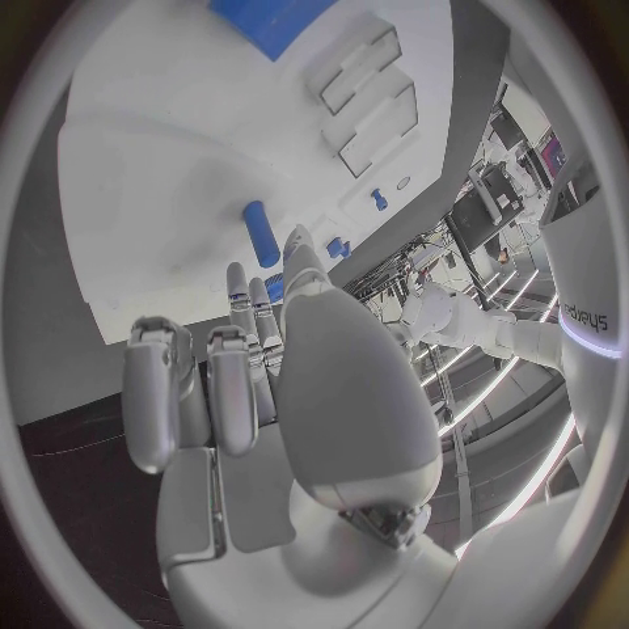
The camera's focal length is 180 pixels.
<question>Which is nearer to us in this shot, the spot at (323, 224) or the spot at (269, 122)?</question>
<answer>the spot at (269, 122)</answer>
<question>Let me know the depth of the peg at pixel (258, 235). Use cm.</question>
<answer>11.2 centimeters</answer>
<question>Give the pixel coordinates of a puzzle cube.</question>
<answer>can't see any puzzle cube</answer>
